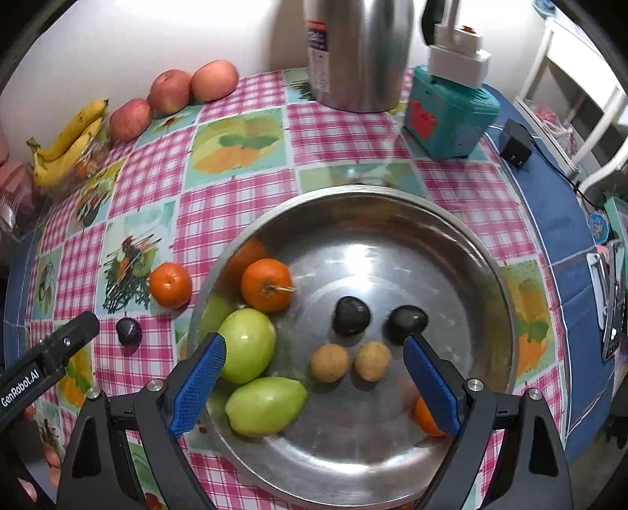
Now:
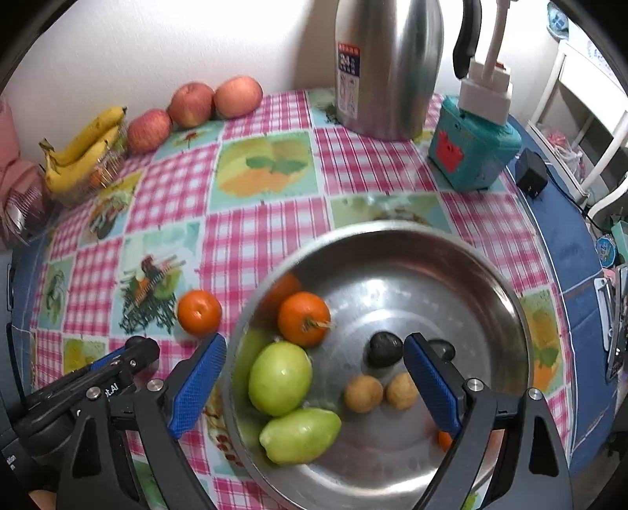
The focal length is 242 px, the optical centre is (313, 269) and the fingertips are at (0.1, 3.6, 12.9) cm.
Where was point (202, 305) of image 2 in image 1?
[171, 276]
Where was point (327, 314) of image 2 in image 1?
[288, 279]
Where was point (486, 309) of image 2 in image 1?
[464, 277]
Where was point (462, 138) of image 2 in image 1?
[433, 104]
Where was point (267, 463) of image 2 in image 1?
[234, 435]
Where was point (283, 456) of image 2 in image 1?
[247, 427]
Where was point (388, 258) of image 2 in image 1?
[357, 224]
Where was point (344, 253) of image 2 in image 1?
[309, 219]
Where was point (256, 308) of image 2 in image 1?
[219, 275]
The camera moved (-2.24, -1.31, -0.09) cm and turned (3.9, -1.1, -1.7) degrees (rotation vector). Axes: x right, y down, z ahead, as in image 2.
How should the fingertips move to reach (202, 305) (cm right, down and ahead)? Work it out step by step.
Match in image 1: (171, 276)
Lens distortion: too large to triangulate
Estimated depth ≈ 16.1 cm
Right of the camera ≈ -8.1 cm
Down from the camera ≈ 2.6 cm
Offset = (right, down, depth) - fingertips = (-8.1, 2.6, 16.1) - (0.1, 3.6, 12.9) = (-8.2, -1.0, 3.2) cm
Between the fingers? no
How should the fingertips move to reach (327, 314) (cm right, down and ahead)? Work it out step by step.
Match in image 1: (288, 279)
Lens distortion: small
Corrected for the turn = (288, 279) rotated by (-3.9, 1.1, 1.7) degrees = (292, 295)
Shift in x = 292 - 327 = -35 px
Pixels from centre = 292 - 313 = -21 px
Depth = (focal length * move right - pixels from centre * move ahead) / shift = (242 * (-2.24) - (-21) * (-0.09)) / (-35) = (-542.08 - 1.89) / (-35) = -543.97 / (-35) = 15.5 cm
Right of the camera = (x - centre x) * depth / focal length = (327 - 313) * 15.5 / 242 = 0.9 cm
Down from the camera = (y - centre y) * depth / focal length = (314 - 269) * 15.5 / 242 = 2.9 cm
Offset = (right, down, depth) - fingertips = (0.9, 2.9, 15.5) - (0.1, 3.6, 12.9) = (0.8, -0.7, 2.6) cm
Between the fingers? no
